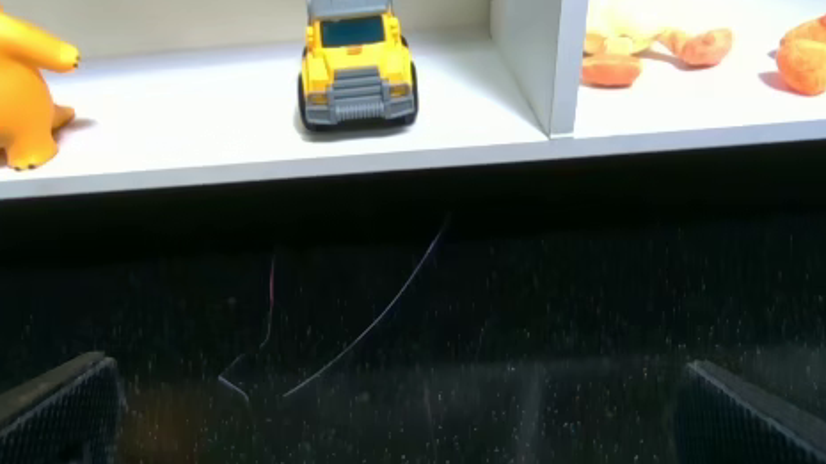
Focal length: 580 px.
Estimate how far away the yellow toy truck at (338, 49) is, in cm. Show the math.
True span ≈ 5.1 cm
Edge pixels: (302, 52), (406, 44)
Span in pixels = sqrt((406 - 302)^2 + (52 - 44)^2) = 104 px
Distance from the camera = focal length * true span / span in pixels = 580 * 5.1 / 104 = 28.4 cm
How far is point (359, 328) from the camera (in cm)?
32.6
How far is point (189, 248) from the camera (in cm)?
40.6
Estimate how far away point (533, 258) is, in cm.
36.5
